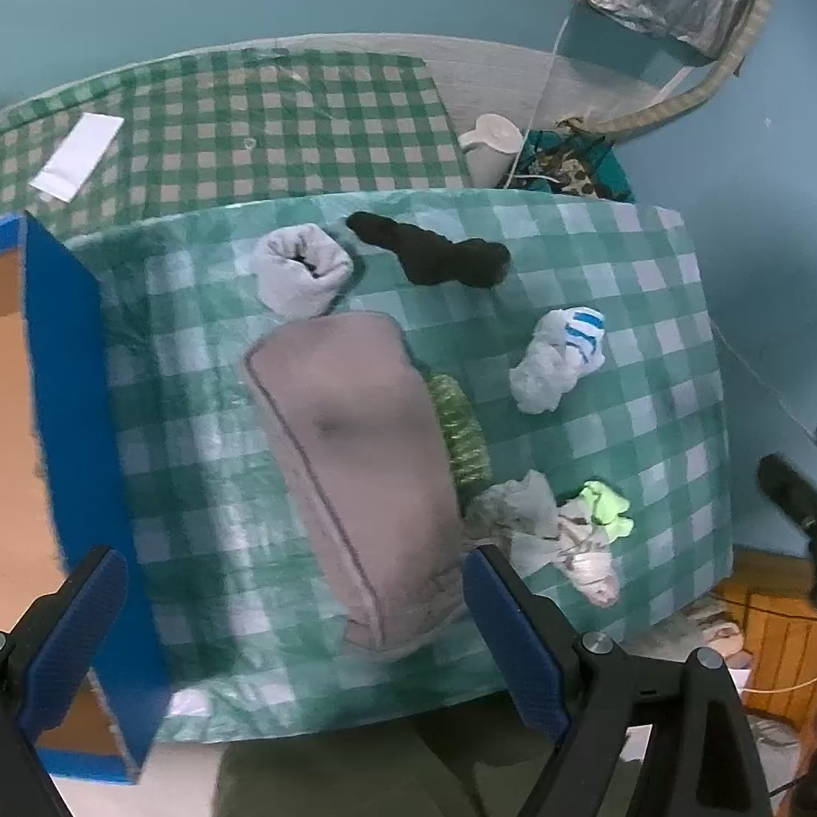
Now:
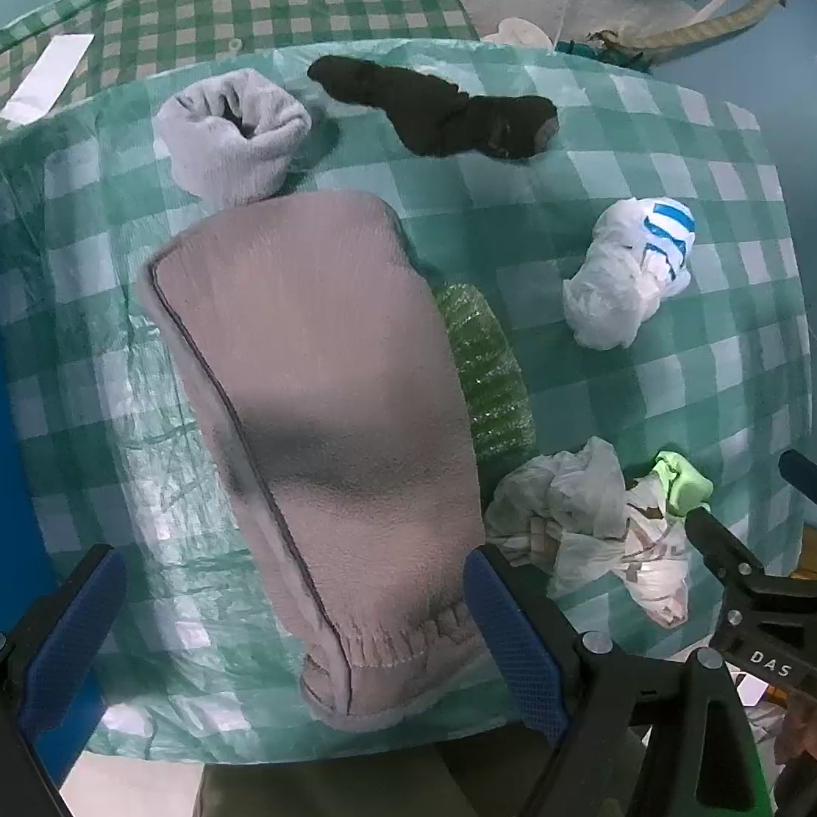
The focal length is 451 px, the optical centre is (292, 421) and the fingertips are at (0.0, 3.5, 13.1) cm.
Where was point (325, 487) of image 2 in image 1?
[367, 500]
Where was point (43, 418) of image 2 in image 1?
[146, 459]
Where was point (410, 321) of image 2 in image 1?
[413, 400]
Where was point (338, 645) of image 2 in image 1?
[375, 602]
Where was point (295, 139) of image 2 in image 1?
[343, 279]
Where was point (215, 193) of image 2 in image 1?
[292, 312]
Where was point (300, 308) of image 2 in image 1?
[348, 392]
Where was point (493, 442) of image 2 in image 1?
[463, 476]
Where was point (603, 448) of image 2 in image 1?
[537, 476]
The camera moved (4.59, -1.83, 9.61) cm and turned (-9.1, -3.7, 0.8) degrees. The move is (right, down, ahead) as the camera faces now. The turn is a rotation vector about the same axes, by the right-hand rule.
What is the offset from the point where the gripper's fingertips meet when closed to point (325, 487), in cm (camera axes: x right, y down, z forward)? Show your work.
In image 1: (367, 500)
Lens distortion: small
With the camera's turn undone = (367, 500) rotated by (9.1, 3.7, -0.8) degrees = (397, 427)
Disparity in x = 397 - 325 = 72 px
Pixels from centre = 397 - 292 = 105 px
Depth = (focal length * move right - pixels from centre * move ahead) / disparity = (451 * 4.59 - 105 * 9.61) / 72 = (2070.09 - 1009.05) / 72 = 1061.04 / 72 = 14.7 cm
Right of the camera = (x - centre x) * depth / focal length = (325 - 292) * 14.7 / 451 = 1.1 cm
Down from the camera = (y - centre y) * depth / focal length = (487 - 421) * 14.7 / 451 = 2.2 cm
From the fingertips = (right, down, depth) - fingertips = (1.1, 2.2, 14.7) - (0.0, 3.5, 13.1) = (1.1, -1.3, 1.6) cm
Between the fingers? no
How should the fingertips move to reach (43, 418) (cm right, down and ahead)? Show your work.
In image 1: (146, 459)
Lens distortion: too large to triangulate
Depth by eye ~ 20.1 cm
Right of the camera ~ -12.4 cm
Down from the camera ~ -0.2 cm
From the fingertips = (right, down, depth) - fingertips = (-12.4, -0.2, 20.1) - (0.0, 3.5, 13.1) = (-12.4, -3.7, 7.0) cm
Between the fingers? no
